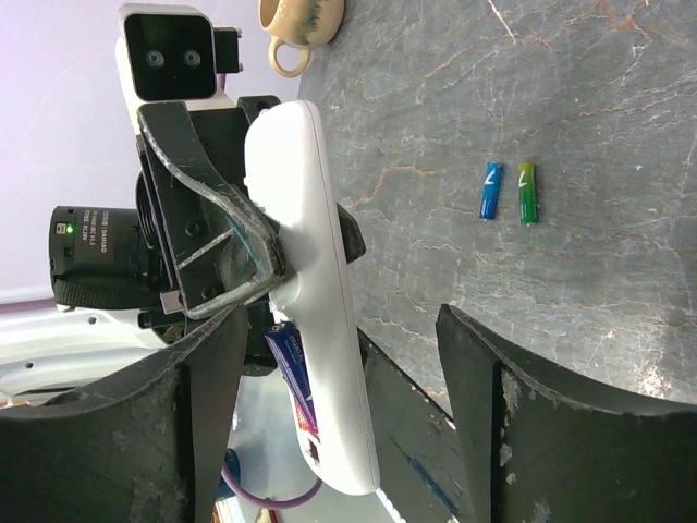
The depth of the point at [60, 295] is 0.25 m.
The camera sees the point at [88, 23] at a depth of 0.55 m.
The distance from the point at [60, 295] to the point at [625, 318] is 0.33 m.
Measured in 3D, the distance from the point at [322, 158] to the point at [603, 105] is 0.22 m.
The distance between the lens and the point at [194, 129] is 0.21 m.
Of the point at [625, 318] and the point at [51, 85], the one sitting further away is the point at [51, 85].
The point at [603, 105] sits 0.26 m from the camera.
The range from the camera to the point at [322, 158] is 0.13 m.
